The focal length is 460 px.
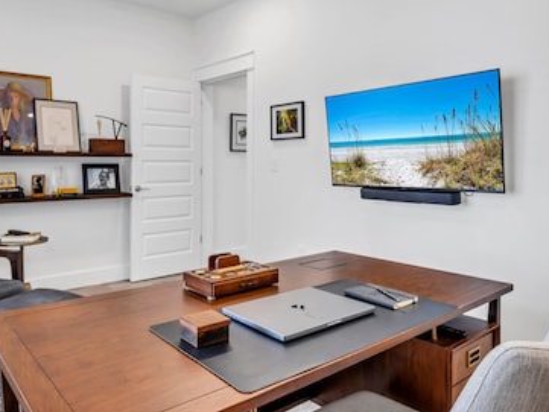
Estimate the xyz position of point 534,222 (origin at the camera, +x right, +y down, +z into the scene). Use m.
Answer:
(1.38, 0.08, 2.62)

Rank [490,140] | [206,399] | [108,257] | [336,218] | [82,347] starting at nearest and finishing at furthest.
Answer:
[206,399] < [82,347] < [490,140] < [336,218] < [108,257]

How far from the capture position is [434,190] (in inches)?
115

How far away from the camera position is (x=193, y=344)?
1.14 metres

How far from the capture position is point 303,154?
385 centimetres

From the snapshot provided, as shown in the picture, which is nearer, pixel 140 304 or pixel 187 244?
pixel 140 304

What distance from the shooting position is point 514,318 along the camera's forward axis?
2739 millimetres

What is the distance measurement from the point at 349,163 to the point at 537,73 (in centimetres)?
128

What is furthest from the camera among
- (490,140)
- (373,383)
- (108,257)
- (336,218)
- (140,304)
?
(108,257)

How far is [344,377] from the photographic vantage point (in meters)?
1.81

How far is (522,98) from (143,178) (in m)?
3.29

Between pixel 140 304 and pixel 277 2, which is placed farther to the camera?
pixel 277 2

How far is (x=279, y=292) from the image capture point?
5.29 feet

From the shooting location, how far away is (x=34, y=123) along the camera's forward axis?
3.85m

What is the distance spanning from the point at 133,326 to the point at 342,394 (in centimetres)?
94

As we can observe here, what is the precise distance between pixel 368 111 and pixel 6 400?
266 cm

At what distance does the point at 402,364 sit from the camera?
1723mm

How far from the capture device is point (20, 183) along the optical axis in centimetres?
386

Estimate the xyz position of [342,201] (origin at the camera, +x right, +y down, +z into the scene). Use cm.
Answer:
(50, -5, 356)

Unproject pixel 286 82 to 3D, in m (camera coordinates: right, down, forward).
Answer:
(0.09, -1.07, 3.92)

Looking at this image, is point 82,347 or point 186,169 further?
point 186,169

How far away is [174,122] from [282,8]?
1603 mm

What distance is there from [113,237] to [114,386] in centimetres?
377
